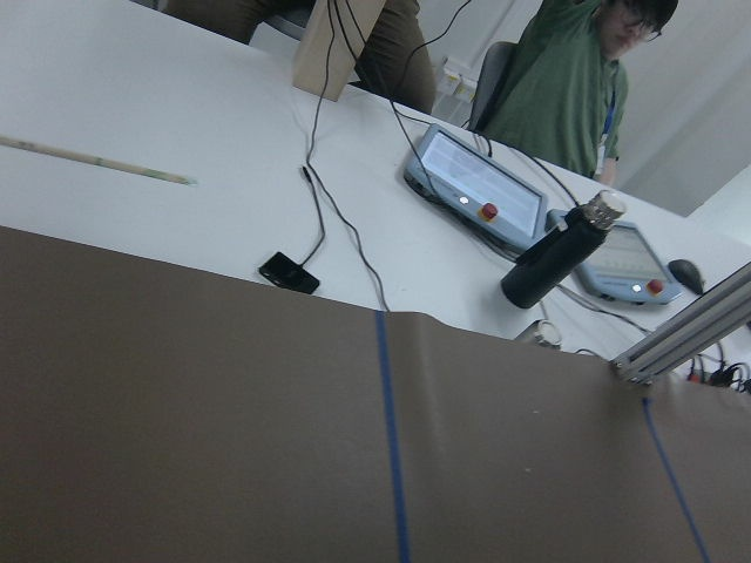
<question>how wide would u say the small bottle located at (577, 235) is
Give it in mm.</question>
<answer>Approx. 67 millimeters.</answer>
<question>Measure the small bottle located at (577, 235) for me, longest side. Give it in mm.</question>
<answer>Approx. 229 millimeters.</answer>
